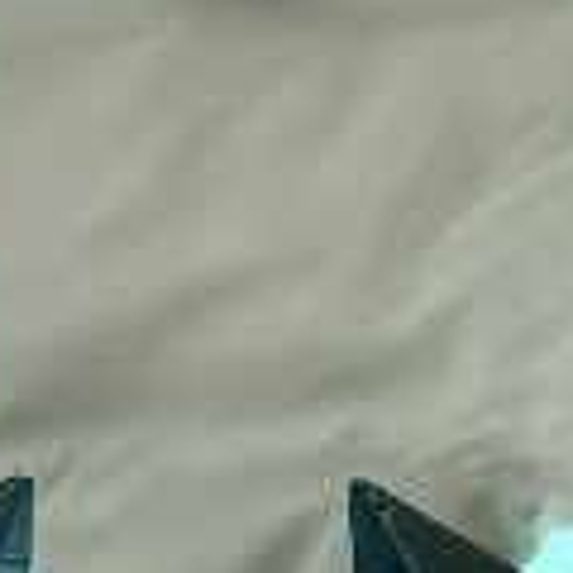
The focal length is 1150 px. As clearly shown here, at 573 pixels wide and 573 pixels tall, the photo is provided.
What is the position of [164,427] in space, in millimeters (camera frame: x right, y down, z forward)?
(-35, 40, 327)

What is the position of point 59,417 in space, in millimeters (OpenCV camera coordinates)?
(-61, 35, 305)

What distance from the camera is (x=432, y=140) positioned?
0.312 meters

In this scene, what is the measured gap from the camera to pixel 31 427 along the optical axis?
302 mm

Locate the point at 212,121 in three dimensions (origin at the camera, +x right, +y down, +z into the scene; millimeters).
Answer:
(-18, -39, 275)

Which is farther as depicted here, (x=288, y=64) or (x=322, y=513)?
(x=322, y=513)

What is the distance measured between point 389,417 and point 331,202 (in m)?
0.094

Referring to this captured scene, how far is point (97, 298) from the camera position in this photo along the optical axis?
11.34 inches

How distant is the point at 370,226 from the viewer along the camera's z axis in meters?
0.320

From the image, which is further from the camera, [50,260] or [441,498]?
[441,498]

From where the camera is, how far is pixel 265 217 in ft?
0.982

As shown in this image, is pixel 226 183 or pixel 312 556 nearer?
pixel 226 183

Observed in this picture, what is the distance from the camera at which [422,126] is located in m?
0.308

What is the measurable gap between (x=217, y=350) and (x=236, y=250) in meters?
0.033

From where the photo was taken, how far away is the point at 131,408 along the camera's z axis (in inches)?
12.43

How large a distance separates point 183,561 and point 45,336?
0.113m

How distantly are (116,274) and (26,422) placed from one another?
4.9 cm

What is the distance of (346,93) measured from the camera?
28.9 centimetres

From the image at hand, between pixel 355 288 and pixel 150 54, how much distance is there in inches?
4.10

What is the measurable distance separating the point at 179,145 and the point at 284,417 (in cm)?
10.8

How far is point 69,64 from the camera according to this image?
24.9cm
